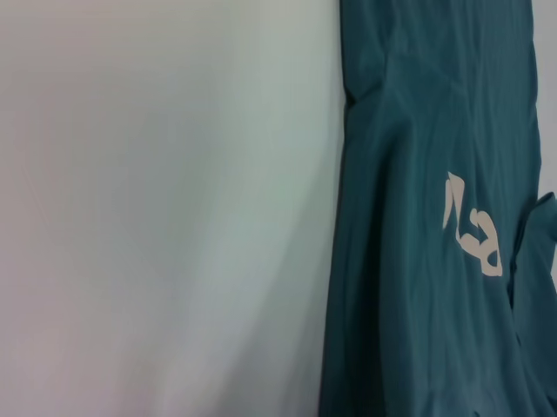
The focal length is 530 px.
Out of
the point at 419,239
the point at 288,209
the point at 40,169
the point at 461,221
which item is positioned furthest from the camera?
the point at 461,221

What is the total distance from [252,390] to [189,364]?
3.3 cm

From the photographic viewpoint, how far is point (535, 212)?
1.715ft

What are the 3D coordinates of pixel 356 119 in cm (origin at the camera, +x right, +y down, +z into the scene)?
(3.9, -4.4, 24.9)

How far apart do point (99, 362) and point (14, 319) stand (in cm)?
2.5

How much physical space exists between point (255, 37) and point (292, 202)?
0.064 metres

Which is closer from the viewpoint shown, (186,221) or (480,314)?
(186,221)

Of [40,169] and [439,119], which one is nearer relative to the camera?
[40,169]

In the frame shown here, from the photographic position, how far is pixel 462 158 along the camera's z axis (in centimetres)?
37.8

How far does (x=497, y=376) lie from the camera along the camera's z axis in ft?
1.349

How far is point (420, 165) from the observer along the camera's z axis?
31.4 centimetres

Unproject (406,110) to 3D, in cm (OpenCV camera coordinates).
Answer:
(6.6, -5.0, 26.4)

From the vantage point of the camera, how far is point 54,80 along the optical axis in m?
0.129

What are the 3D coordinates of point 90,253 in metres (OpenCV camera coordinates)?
(-0.045, 0.010, 0.133)

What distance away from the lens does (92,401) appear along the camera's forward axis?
13.1 centimetres

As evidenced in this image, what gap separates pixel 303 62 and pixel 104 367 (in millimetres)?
147

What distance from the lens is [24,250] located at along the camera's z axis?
0.120 m

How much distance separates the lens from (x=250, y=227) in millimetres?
186

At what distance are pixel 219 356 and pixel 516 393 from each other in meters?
0.356

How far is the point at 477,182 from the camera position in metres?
0.392

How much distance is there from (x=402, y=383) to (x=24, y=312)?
15.6 centimetres

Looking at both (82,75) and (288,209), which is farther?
(288,209)

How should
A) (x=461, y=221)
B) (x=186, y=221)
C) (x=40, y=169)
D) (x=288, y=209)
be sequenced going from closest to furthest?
(x=40, y=169) → (x=186, y=221) → (x=288, y=209) → (x=461, y=221)
